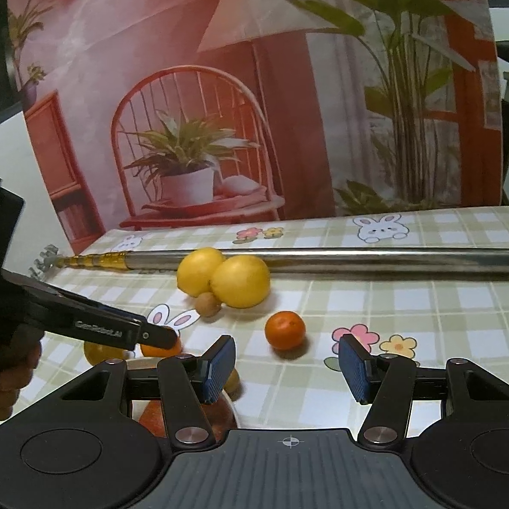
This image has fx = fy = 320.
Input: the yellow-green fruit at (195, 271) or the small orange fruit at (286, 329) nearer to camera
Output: The small orange fruit is nearer.
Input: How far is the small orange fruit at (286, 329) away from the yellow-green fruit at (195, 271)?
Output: Looks like 135 millimetres.
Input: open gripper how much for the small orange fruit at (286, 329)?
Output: Somewhere near 35 millimetres.
